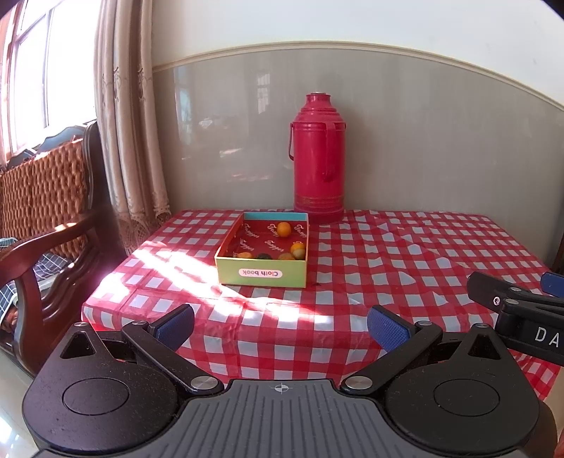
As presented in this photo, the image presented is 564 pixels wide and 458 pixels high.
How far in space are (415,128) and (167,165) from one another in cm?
84.8

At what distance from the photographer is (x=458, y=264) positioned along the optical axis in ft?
1.602

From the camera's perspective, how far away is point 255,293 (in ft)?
1.494

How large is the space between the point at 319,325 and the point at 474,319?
0.882ft

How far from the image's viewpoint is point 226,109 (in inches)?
29.63

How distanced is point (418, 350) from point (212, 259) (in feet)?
1.744

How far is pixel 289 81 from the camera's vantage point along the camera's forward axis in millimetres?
696

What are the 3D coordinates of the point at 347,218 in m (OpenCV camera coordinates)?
(0.194, -0.074, 0.757)

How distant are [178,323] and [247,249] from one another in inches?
19.17

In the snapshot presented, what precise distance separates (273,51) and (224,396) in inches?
34.26

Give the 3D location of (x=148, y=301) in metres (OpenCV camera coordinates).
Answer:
(-0.245, 0.106, 0.432)

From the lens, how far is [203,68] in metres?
0.698

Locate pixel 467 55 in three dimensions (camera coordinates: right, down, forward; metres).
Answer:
(0.639, -0.645, 0.553)

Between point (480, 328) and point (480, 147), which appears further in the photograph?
point (480, 147)

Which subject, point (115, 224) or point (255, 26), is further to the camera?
point (115, 224)

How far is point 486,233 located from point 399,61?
598 millimetres

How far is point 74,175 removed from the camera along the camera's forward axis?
2.414 feet

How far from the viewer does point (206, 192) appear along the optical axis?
881 mm

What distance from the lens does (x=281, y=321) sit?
392mm

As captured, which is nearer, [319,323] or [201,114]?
[319,323]

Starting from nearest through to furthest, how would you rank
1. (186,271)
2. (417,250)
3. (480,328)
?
(480,328) < (186,271) < (417,250)

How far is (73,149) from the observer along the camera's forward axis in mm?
719

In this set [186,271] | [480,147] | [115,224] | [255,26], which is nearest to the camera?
[186,271]
